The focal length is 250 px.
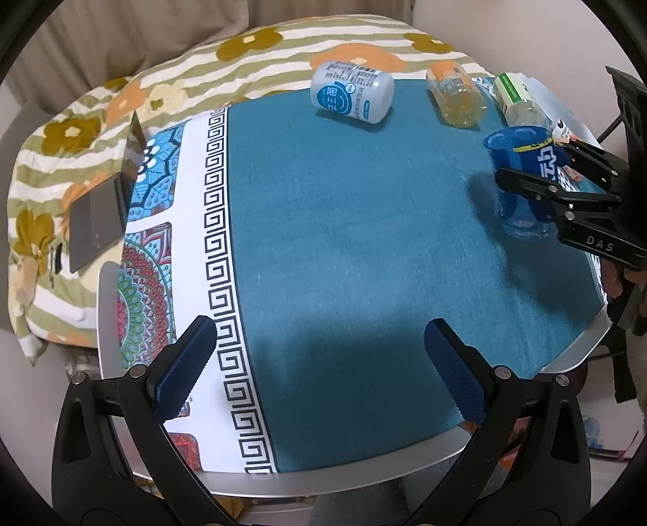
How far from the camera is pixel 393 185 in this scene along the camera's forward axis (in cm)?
21.5

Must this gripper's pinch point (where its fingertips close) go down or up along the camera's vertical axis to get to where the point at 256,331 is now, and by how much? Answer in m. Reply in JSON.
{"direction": "down", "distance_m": 0.027}

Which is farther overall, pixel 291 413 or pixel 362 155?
pixel 362 155

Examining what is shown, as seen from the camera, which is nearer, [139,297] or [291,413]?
[291,413]

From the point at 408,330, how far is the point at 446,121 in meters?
0.237

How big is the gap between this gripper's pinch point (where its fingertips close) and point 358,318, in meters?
0.054

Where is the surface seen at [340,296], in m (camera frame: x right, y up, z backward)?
(0.014, -0.036, -0.181)

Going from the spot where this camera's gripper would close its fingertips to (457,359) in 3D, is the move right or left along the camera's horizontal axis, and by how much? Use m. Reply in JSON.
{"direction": "right", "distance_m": 0.051}

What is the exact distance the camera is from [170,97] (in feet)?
2.026

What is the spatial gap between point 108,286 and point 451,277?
300mm

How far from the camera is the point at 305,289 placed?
7.27 inches

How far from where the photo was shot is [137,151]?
17.19 inches

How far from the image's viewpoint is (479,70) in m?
0.534

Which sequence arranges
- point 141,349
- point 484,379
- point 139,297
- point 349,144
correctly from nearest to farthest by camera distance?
point 484,379
point 141,349
point 139,297
point 349,144

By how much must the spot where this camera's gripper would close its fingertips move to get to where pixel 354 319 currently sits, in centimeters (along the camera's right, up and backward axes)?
(2.4, -1.7, -4.4)

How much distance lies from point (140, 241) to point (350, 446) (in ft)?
0.868

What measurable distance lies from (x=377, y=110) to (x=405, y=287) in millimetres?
168

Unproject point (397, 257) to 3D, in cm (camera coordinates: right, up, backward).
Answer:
(5.9, -0.8, -19.0)

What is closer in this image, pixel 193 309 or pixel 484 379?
pixel 484 379

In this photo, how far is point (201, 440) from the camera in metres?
0.138

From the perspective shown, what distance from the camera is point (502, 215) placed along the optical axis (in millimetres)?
164

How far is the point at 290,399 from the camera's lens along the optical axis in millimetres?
154

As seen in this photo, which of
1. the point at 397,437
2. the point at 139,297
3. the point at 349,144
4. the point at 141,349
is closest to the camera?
the point at 397,437

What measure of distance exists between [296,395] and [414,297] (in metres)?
0.113

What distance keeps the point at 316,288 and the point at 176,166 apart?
21.2 centimetres

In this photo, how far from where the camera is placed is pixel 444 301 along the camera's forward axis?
0.571 feet

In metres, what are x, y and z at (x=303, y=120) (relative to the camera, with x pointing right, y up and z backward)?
(-0.021, 0.141, -0.253)
